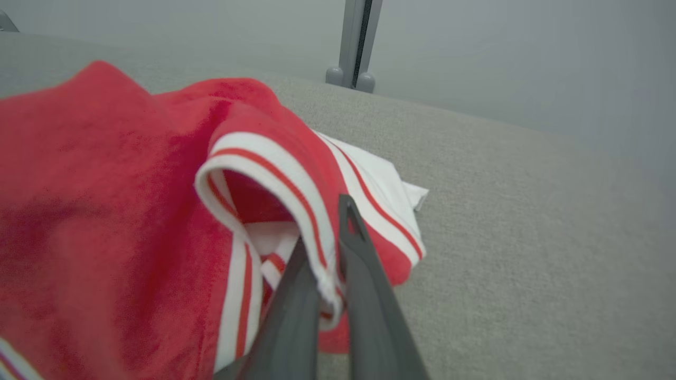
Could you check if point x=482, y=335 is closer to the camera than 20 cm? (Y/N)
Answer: Y.
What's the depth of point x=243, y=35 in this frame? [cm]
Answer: ~54.9 cm.
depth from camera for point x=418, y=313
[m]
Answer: ~0.140 m.
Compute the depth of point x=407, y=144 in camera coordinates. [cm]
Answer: ~23.4 cm.
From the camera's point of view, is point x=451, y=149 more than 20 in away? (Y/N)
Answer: N.
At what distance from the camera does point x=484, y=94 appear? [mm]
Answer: ~520 mm.
